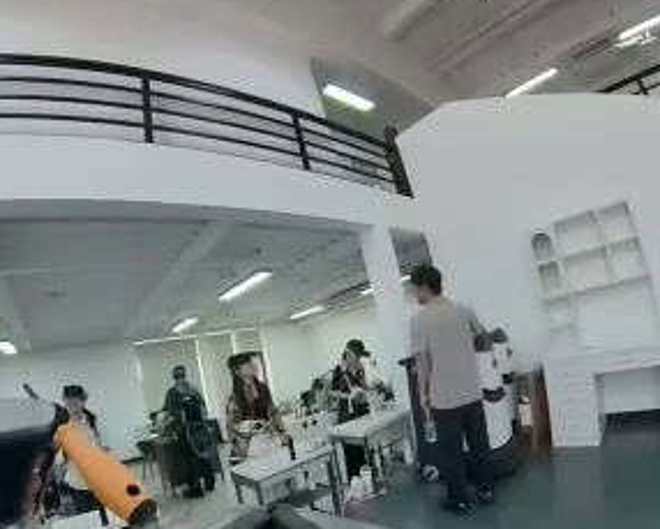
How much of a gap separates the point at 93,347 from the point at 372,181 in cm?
519.3

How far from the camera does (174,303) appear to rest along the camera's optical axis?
4.776 metres

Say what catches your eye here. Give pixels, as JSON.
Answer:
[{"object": "orange handle", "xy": [102, 474]}]

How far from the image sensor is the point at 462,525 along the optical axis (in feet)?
5.536

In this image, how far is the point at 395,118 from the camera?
6.636m

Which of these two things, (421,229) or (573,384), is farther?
(421,229)

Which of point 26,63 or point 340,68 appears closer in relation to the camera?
point 26,63

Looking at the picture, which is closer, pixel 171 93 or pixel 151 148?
pixel 151 148

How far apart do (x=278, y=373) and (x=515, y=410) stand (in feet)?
12.456

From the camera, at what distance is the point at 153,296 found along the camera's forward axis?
431.3 centimetres

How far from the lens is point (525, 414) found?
8.672 ft

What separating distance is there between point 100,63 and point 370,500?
400.7 centimetres

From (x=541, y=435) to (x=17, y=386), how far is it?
711.1cm

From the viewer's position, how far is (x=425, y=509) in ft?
6.486

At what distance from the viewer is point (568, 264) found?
2.932 meters

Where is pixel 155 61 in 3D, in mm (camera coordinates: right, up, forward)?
(-1469, 1884, 2775)

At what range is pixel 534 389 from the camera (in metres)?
2.669

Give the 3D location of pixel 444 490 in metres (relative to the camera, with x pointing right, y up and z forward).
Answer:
(0.892, -1.601, 2.185)
